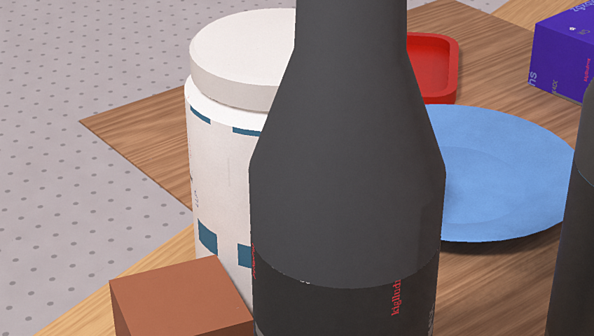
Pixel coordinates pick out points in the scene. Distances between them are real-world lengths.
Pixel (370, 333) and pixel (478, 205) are 238 mm apart.
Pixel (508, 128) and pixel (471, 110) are 26 mm apart.
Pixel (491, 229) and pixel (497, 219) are 21 mm apart.
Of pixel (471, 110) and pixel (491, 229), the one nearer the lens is pixel (491, 229).
